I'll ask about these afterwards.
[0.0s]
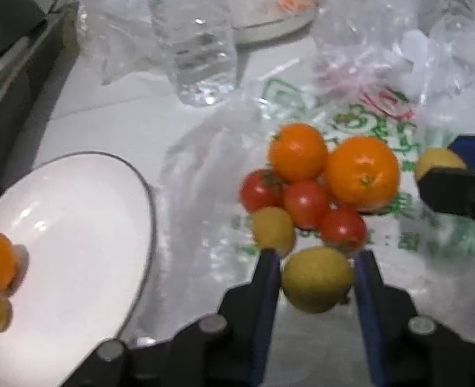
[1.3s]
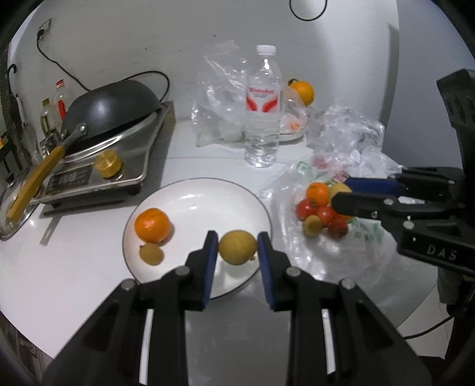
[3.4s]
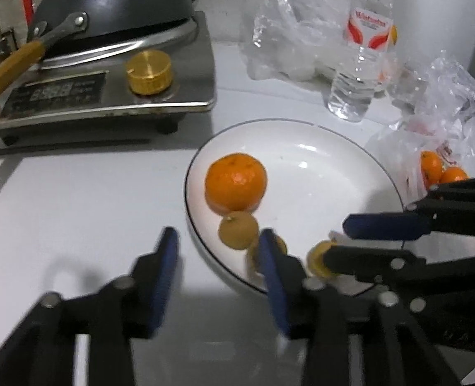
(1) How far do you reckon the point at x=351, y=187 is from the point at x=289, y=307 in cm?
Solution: Just about 17.8 cm.
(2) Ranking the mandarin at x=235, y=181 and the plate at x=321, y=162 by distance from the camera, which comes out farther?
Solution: Looks like the plate.
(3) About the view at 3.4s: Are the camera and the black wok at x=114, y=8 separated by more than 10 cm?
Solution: Yes
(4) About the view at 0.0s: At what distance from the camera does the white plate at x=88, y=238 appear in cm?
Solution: About 22.3 cm.
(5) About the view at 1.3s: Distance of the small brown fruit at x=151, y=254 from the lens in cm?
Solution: Somewhere near 17.3 cm.
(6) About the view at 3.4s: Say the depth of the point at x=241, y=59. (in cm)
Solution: It's 44.4 cm away.
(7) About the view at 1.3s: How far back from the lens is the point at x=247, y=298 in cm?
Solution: That's 16.4 cm.
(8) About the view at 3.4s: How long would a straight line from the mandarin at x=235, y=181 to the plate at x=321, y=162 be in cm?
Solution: Around 11.4 cm, point to point.
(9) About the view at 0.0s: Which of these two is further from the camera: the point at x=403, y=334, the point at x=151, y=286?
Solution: It's the point at x=151, y=286.
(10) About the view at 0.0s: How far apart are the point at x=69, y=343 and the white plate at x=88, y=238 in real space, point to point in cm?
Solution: approx 7.4 cm
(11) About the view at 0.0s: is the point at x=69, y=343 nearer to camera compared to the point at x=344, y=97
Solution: Yes
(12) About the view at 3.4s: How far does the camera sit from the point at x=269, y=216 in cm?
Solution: That's 19.5 cm.
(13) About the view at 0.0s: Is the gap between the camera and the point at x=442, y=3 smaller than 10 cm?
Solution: No
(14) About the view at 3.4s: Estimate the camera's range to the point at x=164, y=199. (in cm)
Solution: About 20.7 cm from the camera.
